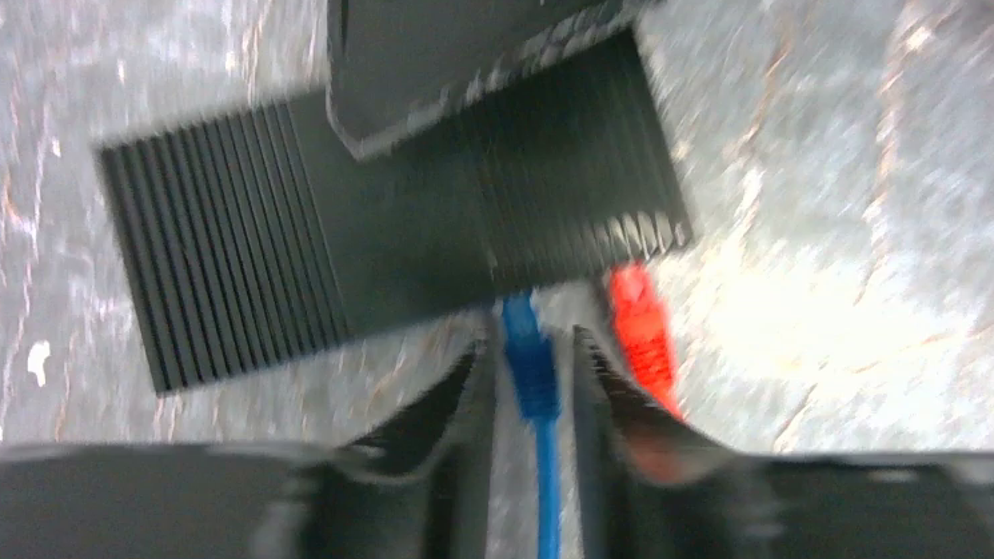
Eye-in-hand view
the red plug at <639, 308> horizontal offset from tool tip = Right: 28 millimeters.
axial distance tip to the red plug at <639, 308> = 12 millimeters.
